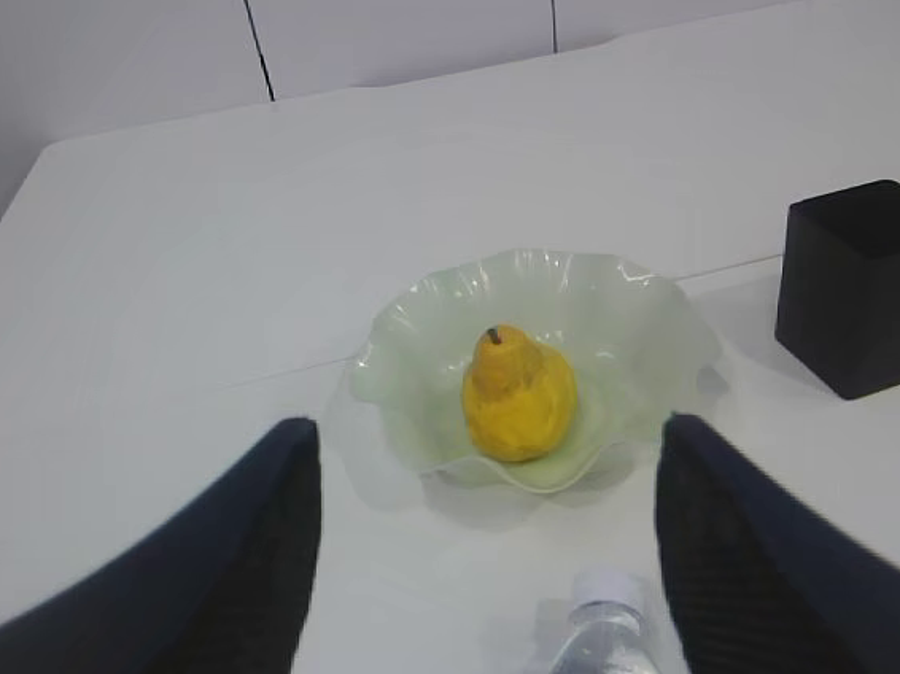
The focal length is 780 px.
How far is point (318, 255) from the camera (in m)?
0.705
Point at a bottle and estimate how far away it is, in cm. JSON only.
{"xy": [605, 646], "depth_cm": 32.3}
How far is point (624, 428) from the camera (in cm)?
47.9
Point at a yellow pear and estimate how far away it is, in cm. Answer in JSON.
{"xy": [520, 395], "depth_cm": 43.3}
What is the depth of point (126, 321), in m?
0.648
